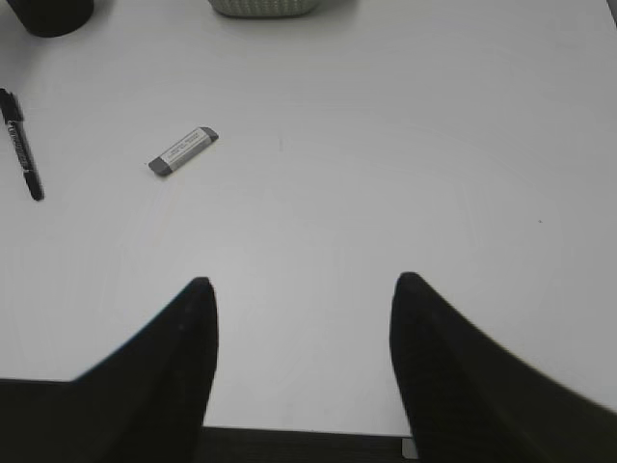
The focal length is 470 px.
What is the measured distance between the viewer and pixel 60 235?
1.273 ft

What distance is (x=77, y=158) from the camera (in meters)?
0.424

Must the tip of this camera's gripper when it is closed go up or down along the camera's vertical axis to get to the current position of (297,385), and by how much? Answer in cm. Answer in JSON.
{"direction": "down", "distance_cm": 9.2}

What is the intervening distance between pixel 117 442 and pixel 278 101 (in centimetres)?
40.5

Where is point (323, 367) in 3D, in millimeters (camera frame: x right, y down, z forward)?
(9, 106, 328)

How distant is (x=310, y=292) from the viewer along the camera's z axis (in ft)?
1.160

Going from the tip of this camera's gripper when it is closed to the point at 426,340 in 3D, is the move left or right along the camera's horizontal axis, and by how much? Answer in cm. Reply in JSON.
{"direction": "right", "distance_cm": 2.4}

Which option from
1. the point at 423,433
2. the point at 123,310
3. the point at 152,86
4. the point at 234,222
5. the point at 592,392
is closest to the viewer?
the point at 423,433

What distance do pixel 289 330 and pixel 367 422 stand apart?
80mm

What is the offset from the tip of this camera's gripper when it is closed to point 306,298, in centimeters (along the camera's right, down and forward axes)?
(-0.2, 3.8, 23.1)

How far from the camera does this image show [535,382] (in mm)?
74

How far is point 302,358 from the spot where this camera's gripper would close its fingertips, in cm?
22.4

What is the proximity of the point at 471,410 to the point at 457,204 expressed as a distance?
32.8 cm

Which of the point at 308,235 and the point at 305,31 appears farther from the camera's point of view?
the point at 305,31

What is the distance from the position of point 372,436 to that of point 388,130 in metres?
0.247

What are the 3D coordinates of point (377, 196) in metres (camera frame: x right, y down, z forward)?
(0.055, -0.014, 0.390)

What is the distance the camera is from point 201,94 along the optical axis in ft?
1.484

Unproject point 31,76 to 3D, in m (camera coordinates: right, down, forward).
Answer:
(-0.278, -0.136, 0.475)

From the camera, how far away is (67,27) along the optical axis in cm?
49.7

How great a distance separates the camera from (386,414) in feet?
1.025

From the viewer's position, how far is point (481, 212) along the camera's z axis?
37.8 cm

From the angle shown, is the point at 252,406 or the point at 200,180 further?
the point at 200,180

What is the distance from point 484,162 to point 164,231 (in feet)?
0.892

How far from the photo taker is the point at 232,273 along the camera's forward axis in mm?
364

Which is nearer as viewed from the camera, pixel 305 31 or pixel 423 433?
pixel 423 433

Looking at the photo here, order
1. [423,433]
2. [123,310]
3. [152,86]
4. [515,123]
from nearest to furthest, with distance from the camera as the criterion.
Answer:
1. [423,433]
2. [123,310]
3. [515,123]
4. [152,86]

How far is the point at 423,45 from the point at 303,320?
29.6 centimetres
